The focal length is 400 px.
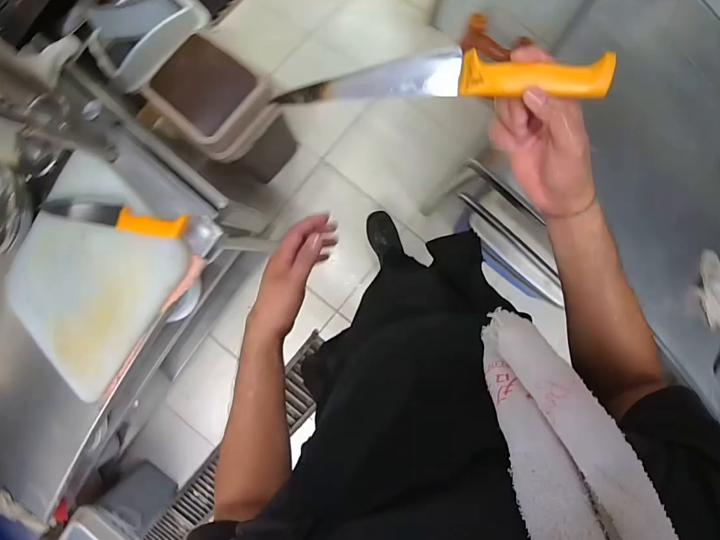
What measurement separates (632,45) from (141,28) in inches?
53.04

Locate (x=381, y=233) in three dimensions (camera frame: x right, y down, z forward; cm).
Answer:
(7.5, -13.0, 141.5)

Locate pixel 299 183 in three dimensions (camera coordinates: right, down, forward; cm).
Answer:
(-22.8, -32.4, 146.9)

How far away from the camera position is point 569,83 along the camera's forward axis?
0.873ft

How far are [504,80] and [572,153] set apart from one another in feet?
0.267

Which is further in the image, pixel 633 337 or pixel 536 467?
pixel 633 337

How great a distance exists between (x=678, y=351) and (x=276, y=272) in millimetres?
949

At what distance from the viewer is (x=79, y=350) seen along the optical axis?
0.615 m

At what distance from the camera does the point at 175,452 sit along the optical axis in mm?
1541

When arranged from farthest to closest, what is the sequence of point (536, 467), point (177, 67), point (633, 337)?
point (177, 67), point (633, 337), point (536, 467)

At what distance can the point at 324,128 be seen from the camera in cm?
141.8

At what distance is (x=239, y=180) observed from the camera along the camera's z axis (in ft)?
4.705

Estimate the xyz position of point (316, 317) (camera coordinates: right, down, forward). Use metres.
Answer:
(-0.162, 0.176, 1.476)

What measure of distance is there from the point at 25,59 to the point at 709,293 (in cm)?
154.3

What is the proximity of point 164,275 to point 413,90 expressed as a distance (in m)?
0.472

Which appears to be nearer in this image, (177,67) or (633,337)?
(633,337)

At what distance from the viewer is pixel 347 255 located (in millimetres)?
1464

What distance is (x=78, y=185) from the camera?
0.576 meters

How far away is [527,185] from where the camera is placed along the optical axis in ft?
1.162

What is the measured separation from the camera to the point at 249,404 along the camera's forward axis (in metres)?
0.451

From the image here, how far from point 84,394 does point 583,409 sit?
0.801 meters

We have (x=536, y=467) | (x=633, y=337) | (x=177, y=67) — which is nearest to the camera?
(x=536, y=467)
